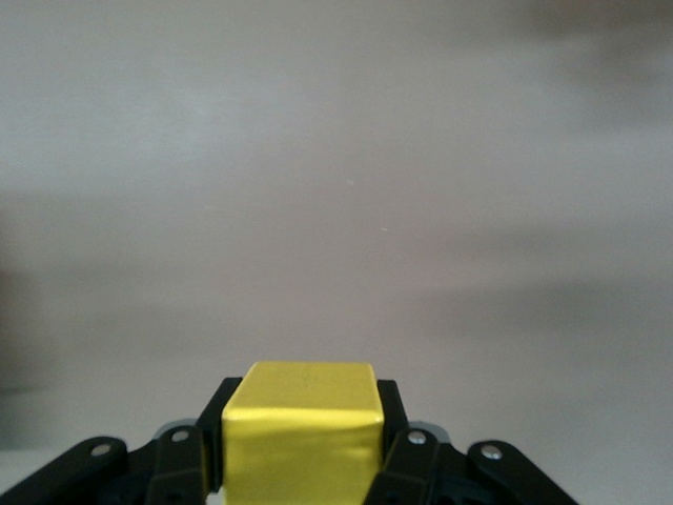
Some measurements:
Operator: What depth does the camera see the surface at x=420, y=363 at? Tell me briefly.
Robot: It's about 20 inches away.
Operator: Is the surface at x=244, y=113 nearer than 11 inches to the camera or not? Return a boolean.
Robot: False
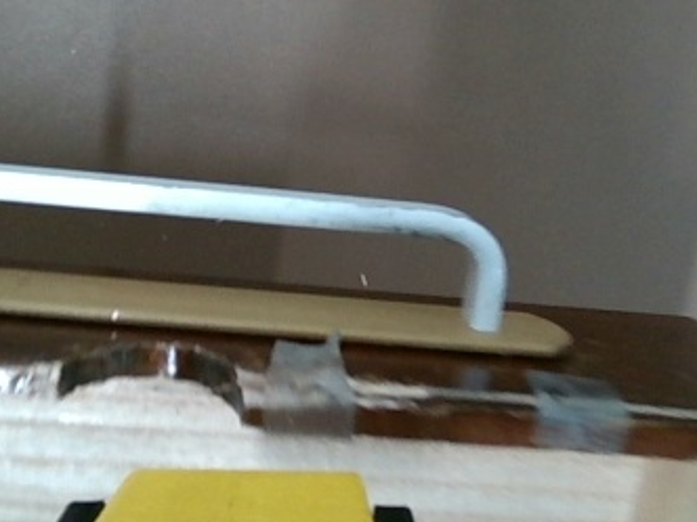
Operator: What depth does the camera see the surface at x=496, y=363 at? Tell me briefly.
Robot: It's about 8 inches away.
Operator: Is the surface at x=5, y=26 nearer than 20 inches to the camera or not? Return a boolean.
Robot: True
